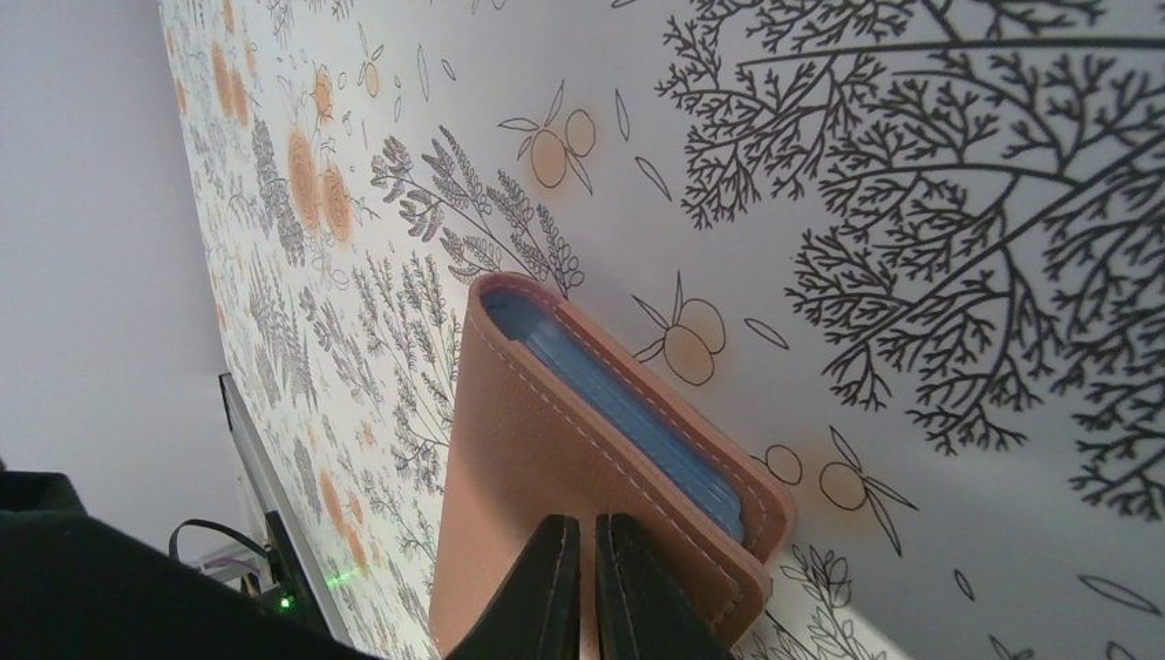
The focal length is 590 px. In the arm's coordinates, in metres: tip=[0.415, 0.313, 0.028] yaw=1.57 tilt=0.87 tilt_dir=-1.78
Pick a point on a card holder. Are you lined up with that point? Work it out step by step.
Card holder: pixel (580, 443)
Where the gripper would land, going straight down: (676, 504)
Offset right in the picture: about -0.006 m
Offset up in the picture: about 0.015 m
Picture right, in the arm's axes = (cos(yaw), sin(yaw)) = (cos(1.57), sin(1.57)) = (0.001, 1.000)
Picture up, in the arm's axes = (-sin(yaw), cos(yaw)) = (-1.000, 0.001)
Move = offset right * picture right + offset up * picture up = -0.006 * (0.001, 1.000) + 0.015 * (-1.000, 0.001) = (-0.015, -0.006) m
Goal = tip + move = (0.415, 0.313) + (-0.015, -0.006) = (0.400, 0.307) m
Distance to move = sqrt((-0.015)^2 + (-0.006)^2) = 0.016 m
Lined up (within 0.02 m)? 0.016 < 0.02, so yes
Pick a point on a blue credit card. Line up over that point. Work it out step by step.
Blue credit card: pixel (528, 326)
Where the gripper would land, going straight down: (676, 504)
Offset right in the picture: about -0.030 m
Offset up in the picture: about 0.029 m
Picture right, in the arm's axes = (cos(yaw), sin(yaw)) = (cos(1.57), sin(1.57)) = (0.001, 1.000)
Picture up, in the arm's axes = (-sin(yaw), cos(yaw)) = (-1.000, 0.001)
Move = offset right * picture right + offset up * picture up = -0.030 * (0.001, 1.000) + 0.029 * (-1.000, 0.001) = (-0.029, -0.030) m
Goal = tip + move = (0.415, 0.313) + (-0.029, -0.030) = (0.386, 0.283) m
Distance to move = sqrt((-0.029)^2 + (-0.030)^2) = 0.042 m
Lined up before the move (within 0.02 m)? 0.042 >= 0.02, so no
